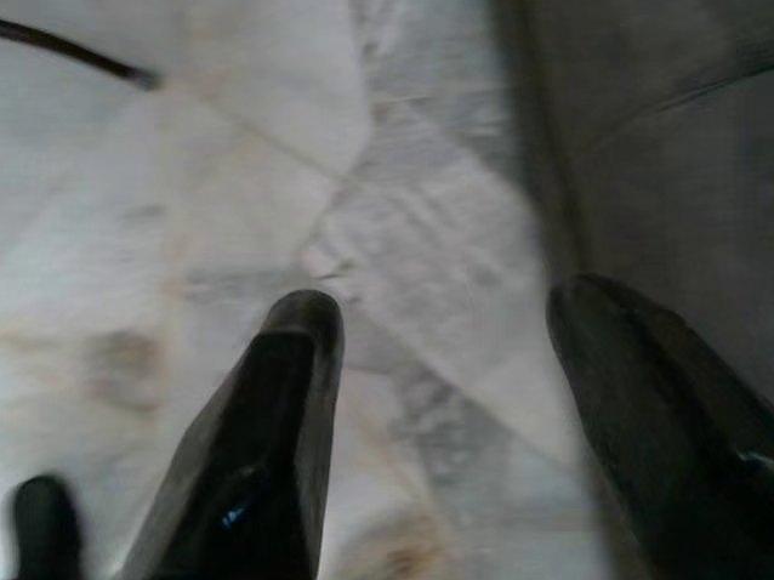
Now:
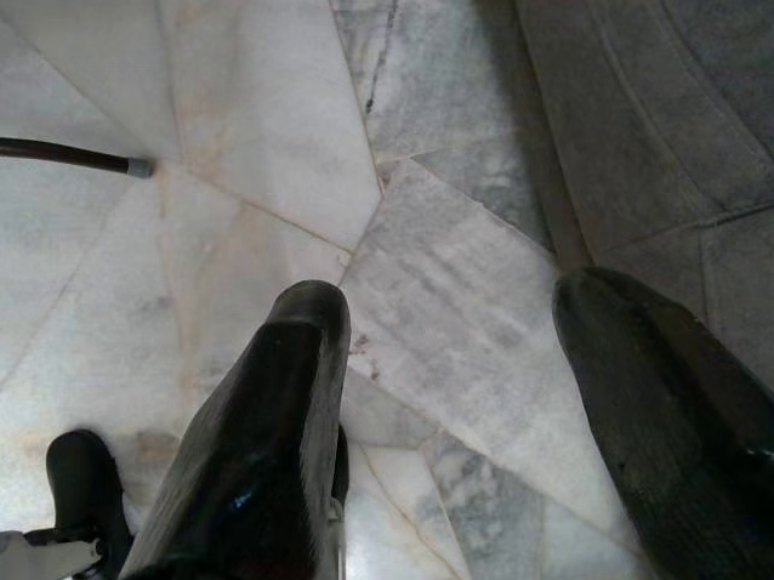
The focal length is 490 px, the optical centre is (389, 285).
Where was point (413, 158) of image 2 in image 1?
[407, 101]
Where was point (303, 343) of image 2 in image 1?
on the gripper
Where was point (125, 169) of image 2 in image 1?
[130, 78]
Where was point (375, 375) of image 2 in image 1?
[355, 299]
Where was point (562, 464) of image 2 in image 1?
[529, 401]
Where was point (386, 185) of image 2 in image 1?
[379, 123]
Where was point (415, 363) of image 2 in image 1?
[395, 292]
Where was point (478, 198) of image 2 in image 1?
[468, 144]
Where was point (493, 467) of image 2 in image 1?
[462, 399]
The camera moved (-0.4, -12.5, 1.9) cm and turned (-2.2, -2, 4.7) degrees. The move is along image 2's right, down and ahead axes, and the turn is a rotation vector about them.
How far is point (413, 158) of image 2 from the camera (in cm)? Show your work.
In image 1: (407, 101)
Lens distortion: small
Without the rotation = (407, 101) rotated by (2.2, 2, -4.7) degrees = (408, 77)
Disparity in y = 77 - 158 = -81 px
Pixels from centre = 77 - 285 = -208 px
Depth = (focal length * move down - pixels from centre * move ahead) / disparity = (490 * (-12.5) - (-208) * 1.9) / (-81) = (-6125 - (-395.2)) / (-81) = -5729.8 / (-81) = 70.7 cm
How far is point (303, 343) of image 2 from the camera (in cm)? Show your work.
In image 1: it moves with the camera, so can't triangulate
Depth ~ 7.1 cm
